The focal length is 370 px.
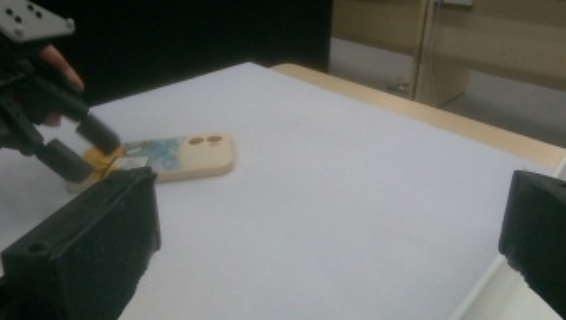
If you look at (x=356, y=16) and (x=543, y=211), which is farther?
(x=356, y=16)

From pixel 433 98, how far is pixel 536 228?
77.98 inches

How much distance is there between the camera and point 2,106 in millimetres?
286

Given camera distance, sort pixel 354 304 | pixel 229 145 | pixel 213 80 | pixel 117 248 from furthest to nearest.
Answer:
pixel 213 80 > pixel 229 145 > pixel 354 304 > pixel 117 248

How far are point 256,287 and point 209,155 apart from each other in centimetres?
18.3

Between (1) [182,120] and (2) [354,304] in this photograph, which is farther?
(1) [182,120]

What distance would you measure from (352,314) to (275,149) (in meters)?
0.228

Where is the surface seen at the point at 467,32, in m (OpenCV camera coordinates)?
(0.804, -0.555, 1.555)

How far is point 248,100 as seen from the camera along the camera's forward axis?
552mm

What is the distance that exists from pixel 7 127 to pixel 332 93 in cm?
41.2

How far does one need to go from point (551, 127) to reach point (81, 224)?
2231 millimetres

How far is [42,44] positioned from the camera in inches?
11.82

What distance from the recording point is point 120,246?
7.3cm

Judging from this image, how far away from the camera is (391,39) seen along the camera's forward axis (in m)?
1.847

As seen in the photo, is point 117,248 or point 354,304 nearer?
point 117,248

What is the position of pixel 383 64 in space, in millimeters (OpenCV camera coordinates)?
(672, -638, 2422)

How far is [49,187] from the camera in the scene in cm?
37.7

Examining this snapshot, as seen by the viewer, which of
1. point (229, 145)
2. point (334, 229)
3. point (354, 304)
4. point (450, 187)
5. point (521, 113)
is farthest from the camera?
point (521, 113)

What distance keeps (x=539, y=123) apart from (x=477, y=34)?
26.39 inches

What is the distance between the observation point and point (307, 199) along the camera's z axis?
13.61 inches

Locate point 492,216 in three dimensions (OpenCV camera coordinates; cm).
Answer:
(18.3, 4.9, 31.3)

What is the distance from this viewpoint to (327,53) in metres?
1.557

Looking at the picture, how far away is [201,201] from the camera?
350mm
